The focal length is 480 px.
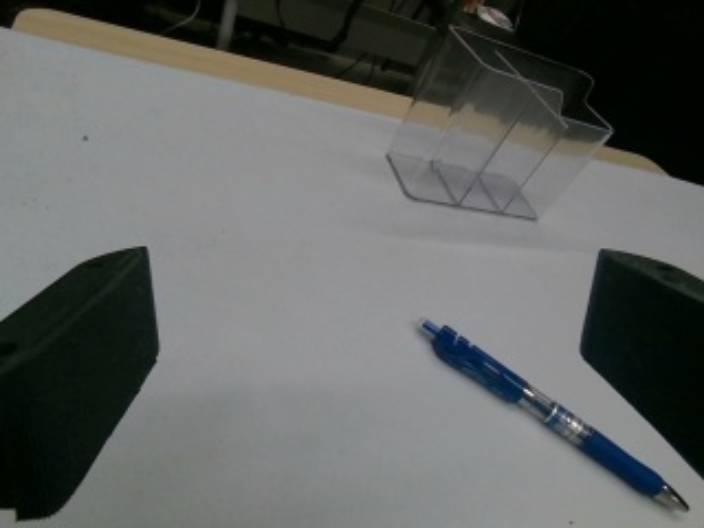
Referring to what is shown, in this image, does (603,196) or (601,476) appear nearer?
(601,476)

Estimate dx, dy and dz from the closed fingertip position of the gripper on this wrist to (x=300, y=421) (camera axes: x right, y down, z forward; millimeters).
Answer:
(-28, 62, 81)

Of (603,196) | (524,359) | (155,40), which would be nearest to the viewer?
(524,359)

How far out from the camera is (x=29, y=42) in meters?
0.304

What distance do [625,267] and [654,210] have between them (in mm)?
506

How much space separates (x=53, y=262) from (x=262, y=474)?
0.125 meters

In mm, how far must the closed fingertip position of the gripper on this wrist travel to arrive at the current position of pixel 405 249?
190

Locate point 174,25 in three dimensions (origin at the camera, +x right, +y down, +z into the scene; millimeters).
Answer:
(-608, -819, 1613)

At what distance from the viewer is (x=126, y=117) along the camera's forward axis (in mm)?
288

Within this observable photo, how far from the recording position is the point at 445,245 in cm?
32.1

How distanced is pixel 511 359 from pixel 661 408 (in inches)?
7.36

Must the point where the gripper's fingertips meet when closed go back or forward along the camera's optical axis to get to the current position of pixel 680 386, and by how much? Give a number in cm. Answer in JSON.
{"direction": "back", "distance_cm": 3.2}

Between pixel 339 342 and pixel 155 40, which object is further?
pixel 155 40

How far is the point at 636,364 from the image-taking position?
8.9 cm

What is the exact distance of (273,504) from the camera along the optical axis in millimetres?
166

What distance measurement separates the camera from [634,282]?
90 mm

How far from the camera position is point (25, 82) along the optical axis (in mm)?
275

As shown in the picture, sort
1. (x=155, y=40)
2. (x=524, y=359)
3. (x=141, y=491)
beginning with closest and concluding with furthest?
1. (x=141, y=491)
2. (x=524, y=359)
3. (x=155, y=40)

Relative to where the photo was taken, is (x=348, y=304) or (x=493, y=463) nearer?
(x=493, y=463)

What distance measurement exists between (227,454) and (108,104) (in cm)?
23.1

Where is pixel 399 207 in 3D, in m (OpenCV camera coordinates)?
(0.032, -0.039, 0.331)

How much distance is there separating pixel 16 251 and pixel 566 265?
1.133ft

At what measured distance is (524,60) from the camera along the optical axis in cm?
34.3

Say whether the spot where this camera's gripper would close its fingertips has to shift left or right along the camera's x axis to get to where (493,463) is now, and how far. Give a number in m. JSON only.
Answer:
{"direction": "right", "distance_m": 0.056}

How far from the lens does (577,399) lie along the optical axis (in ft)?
0.863

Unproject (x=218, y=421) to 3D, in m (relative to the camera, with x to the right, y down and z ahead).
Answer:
(-0.051, 0.060, 0.180)

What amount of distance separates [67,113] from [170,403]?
0.194 metres
